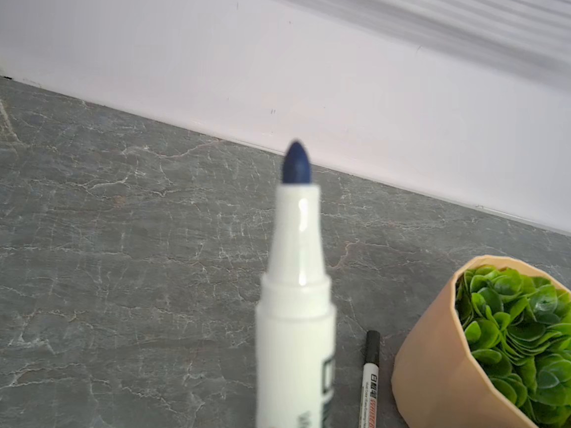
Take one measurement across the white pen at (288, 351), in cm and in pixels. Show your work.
Real span ≈ 1.2 cm
Opposite edges: (255, 351), (333, 351)
Apparent span = 333 − 255 = 78 px
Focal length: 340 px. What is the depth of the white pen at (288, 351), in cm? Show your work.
Depth = focal length × real span ÷ apparent span = 340 × 1.2 ÷ 78 = 5.2 cm
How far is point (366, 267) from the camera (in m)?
0.400
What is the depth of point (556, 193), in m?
0.525
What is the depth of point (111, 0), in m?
0.399
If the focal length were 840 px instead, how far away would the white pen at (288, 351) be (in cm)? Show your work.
Depth = focal length × real span ÷ apparent span = 840 × 1.2 ÷ 78 = 12.9 cm
